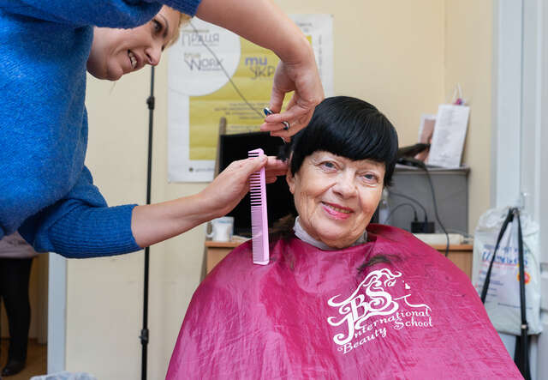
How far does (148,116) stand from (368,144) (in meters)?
1.76

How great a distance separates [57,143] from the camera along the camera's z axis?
28.2 inches

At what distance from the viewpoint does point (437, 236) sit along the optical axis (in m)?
2.06

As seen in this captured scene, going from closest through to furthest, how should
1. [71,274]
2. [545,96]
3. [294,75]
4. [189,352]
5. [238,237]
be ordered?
[294,75] < [189,352] < [545,96] < [238,237] < [71,274]

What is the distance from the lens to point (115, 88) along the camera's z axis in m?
2.74

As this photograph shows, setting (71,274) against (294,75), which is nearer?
(294,75)

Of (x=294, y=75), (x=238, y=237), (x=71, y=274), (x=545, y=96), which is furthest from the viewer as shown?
(x=71, y=274)

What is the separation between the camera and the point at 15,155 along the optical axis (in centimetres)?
67

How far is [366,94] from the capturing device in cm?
275

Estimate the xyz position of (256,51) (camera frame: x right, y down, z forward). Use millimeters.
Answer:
(-95, -750, 2750)

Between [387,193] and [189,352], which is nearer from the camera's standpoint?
[189,352]

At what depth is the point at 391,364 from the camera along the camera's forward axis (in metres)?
1.02

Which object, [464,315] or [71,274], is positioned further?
[71,274]

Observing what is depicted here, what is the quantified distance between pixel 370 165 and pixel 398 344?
452mm

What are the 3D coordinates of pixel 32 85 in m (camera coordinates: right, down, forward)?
(-0.32, -0.14, 0.67)

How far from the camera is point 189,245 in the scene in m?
2.74

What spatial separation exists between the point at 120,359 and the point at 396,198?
5.51 feet

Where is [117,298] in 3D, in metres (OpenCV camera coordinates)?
(-0.84, 0.59, 2.72)

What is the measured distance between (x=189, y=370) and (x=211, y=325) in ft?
0.37

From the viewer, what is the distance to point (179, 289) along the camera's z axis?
2.74m

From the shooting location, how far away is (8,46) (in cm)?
64

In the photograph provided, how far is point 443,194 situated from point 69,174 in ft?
6.28

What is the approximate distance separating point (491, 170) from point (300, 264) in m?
1.11
